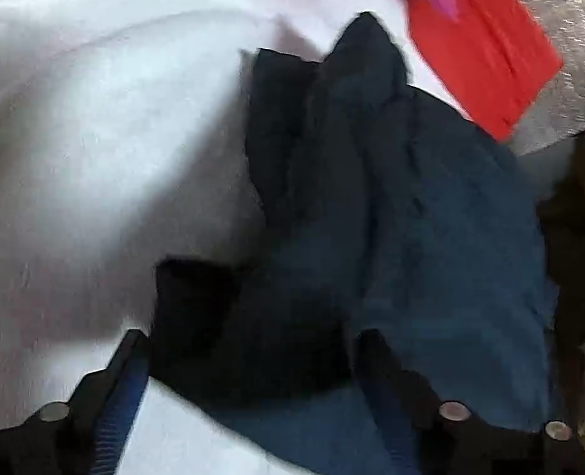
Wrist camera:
### i need the depth for the folded red-orange cloth
(Unit: inches)
25.5

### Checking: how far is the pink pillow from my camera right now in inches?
Not in this picture.

### Depth of the dark navy garment seen at (408, 245) from the viewer in inches?
7.0

### Between pixel (470, 328) and pixel (173, 167), what's closest to the camera?
pixel (173, 167)

